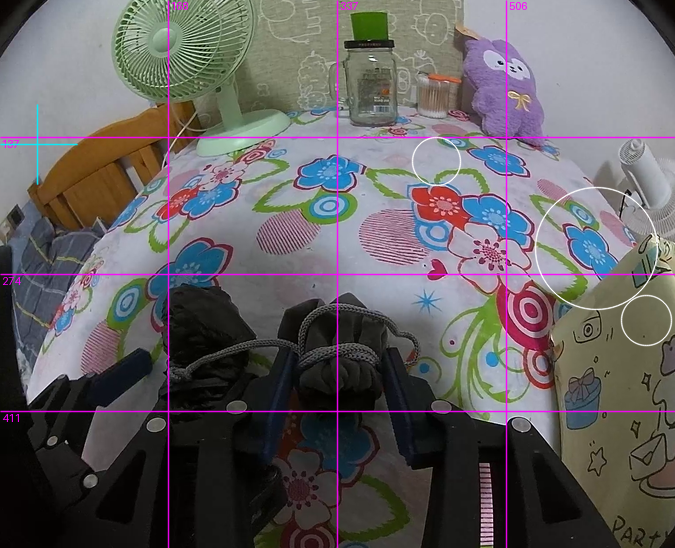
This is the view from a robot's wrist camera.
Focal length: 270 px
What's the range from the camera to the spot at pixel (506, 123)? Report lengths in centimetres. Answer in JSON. {"result_cm": 31.1}
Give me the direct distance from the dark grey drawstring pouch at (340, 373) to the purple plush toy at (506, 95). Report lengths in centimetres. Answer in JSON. {"result_cm": 45.1}
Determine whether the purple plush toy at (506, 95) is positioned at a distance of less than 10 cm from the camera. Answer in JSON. {"result": false}
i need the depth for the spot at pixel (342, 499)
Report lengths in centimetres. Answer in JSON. {"result_cm": 9.4}
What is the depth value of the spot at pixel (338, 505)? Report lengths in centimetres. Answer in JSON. {"result_cm": 9.2}
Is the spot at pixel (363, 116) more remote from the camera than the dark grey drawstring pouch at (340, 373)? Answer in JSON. {"result": true}
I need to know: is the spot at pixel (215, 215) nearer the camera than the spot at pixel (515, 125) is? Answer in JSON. {"result": true}
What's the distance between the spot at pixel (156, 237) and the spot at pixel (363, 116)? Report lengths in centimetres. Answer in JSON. {"result_cm": 32.0}
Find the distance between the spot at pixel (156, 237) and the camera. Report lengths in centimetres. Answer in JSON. {"result_cm": 24.5}
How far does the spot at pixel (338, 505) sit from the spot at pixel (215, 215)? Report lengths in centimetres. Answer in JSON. {"result_cm": 26.2}
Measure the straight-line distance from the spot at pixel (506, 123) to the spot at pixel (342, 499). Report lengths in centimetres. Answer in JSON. {"result_cm": 47.5}
